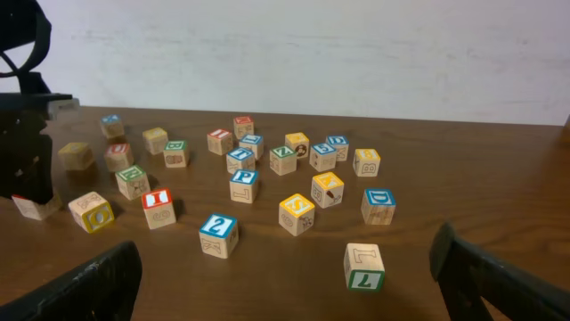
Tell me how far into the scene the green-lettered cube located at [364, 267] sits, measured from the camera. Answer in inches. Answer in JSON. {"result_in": 9.8}
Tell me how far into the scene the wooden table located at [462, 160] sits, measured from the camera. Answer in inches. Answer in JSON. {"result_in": 18.1}
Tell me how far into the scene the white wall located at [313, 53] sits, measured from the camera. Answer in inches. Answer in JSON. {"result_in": 21.5}
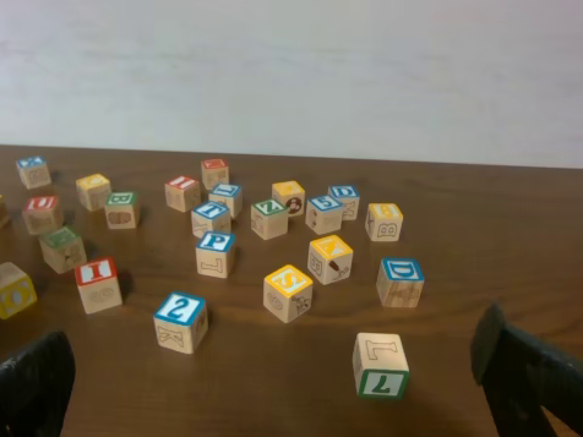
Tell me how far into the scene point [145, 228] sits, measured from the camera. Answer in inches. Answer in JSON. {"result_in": 16.8}
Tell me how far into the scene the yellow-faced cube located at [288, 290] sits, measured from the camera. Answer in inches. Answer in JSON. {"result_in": 12.1}
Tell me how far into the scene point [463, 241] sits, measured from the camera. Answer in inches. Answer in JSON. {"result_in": 17.0}
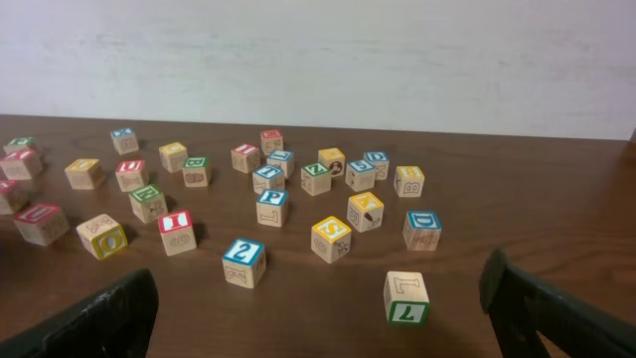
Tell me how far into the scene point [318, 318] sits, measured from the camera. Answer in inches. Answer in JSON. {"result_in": 10.5}
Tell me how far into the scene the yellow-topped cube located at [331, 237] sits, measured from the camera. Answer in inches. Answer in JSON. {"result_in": 12.1}
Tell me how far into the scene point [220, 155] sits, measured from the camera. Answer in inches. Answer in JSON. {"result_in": 20.1}
